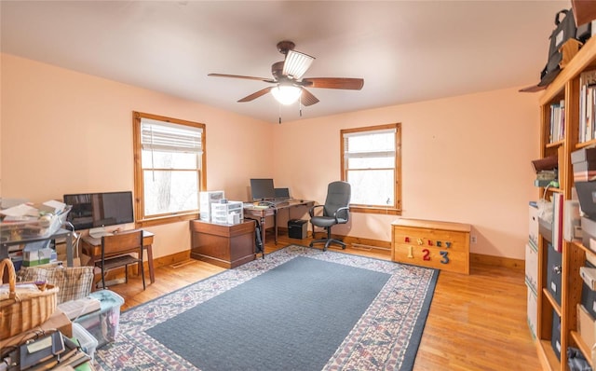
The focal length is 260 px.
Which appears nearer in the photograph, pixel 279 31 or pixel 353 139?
pixel 279 31

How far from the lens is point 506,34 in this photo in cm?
211

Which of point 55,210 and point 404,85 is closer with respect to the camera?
point 55,210

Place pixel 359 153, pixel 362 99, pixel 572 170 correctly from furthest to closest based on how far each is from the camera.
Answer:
pixel 359 153 → pixel 362 99 → pixel 572 170

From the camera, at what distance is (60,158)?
109 inches

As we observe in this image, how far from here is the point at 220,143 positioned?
4.46m

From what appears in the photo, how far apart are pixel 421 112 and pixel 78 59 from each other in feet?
14.3

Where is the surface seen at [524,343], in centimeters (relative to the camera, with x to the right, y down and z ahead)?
(172, 120, 197)

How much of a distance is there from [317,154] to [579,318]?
4.19 metres

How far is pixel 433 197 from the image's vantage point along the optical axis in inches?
160

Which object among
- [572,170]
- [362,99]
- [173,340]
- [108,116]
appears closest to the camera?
[572,170]

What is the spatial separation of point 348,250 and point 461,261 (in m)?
1.65

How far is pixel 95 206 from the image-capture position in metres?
2.91

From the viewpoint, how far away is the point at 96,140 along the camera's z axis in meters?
3.04

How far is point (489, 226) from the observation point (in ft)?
12.1

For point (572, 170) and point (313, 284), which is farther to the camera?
point (313, 284)

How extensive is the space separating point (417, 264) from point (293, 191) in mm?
2755

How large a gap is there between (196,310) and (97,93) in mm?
2698

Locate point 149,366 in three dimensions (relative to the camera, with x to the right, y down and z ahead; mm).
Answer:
(-1000, 1220, 1749)

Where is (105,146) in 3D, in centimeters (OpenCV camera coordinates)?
(-231, -46, 312)

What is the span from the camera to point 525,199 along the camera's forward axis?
345cm

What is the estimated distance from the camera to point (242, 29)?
79.5 inches

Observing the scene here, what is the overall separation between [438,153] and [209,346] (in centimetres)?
388
